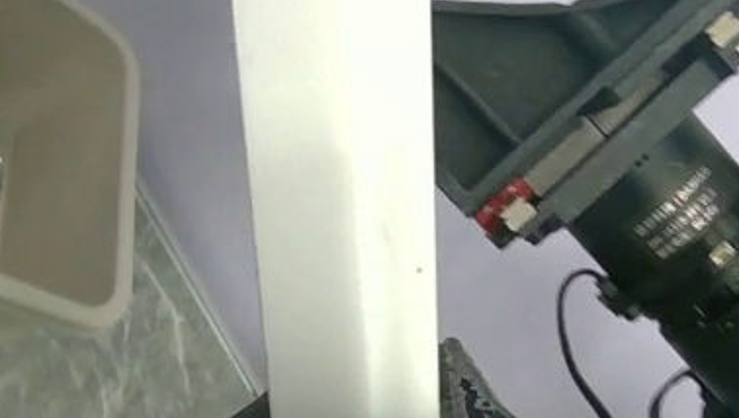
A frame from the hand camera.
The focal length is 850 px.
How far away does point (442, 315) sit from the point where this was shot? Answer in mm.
726 mm
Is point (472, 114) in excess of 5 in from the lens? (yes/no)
Yes
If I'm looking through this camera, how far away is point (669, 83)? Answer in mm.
238 mm
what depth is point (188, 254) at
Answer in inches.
30.5 in
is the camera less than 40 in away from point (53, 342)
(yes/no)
Yes
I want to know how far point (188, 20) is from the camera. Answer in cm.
73.4 cm
